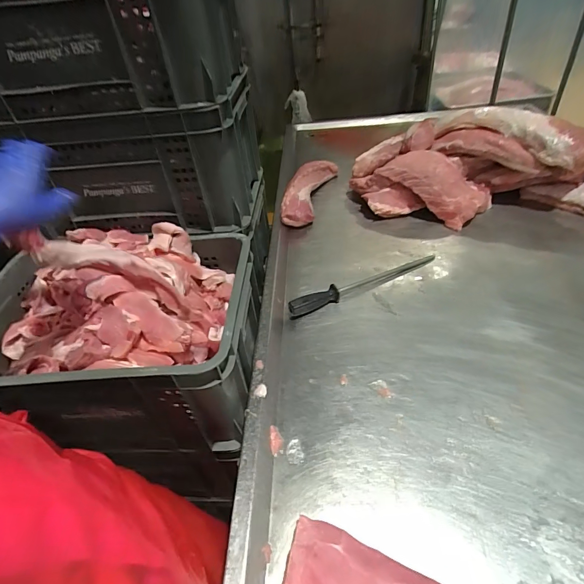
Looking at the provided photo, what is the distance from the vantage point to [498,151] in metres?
1.040

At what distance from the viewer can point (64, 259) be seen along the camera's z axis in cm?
65.4

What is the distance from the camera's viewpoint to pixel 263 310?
31.15 inches

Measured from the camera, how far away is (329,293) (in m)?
0.822

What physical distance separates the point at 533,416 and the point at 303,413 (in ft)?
1.258

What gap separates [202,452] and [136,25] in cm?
71.8

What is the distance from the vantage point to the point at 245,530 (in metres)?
0.492

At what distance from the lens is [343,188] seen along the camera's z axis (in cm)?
133.7

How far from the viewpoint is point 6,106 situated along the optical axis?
0.620 metres

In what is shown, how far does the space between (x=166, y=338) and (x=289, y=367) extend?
23.8cm

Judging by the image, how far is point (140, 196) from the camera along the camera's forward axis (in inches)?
30.61

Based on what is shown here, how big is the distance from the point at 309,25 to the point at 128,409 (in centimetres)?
225.9

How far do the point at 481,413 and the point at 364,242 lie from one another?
0.543 metres

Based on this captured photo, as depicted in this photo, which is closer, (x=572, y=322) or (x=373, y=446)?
(x=373, y=446)

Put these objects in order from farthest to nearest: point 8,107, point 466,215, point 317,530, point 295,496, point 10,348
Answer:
point 466,215, point 10,348, point 8,107, point 295,496, point 317,530

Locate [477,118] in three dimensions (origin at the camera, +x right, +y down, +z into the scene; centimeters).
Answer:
(55.7, -52.1, 109.6)

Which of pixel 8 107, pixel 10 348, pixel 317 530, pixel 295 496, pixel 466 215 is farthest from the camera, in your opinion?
pixel 466 215

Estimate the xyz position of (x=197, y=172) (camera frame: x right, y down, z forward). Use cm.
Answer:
(-18.1, -23.0, 70.2)

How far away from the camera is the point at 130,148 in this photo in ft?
2.204

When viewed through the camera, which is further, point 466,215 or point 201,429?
point 466,215

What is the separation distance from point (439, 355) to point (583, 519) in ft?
1.003

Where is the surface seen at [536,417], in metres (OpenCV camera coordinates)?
(0.405, 0.208, 0.605)

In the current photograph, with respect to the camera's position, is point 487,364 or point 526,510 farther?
point 487,364
